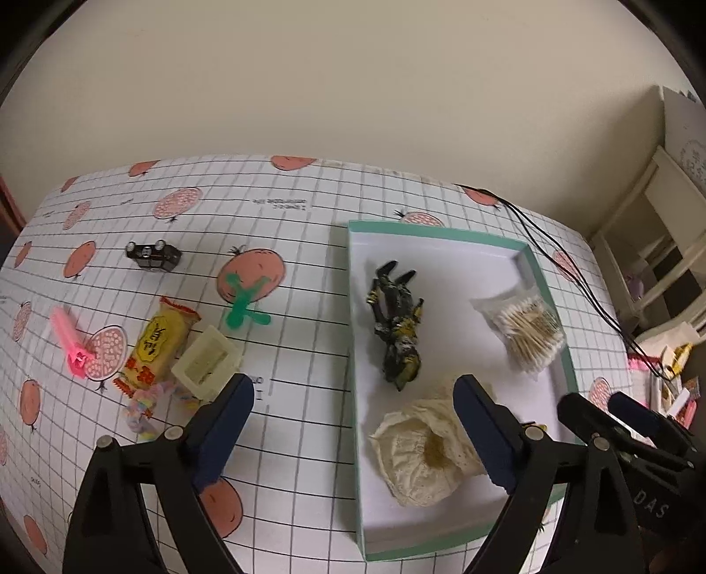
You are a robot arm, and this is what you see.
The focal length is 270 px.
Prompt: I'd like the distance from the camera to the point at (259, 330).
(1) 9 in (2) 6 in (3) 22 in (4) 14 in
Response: 1

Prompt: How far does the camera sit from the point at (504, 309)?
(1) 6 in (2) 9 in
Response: 2

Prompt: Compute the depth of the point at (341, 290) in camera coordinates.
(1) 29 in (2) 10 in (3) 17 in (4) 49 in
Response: 2

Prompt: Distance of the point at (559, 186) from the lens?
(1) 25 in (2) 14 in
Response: 2

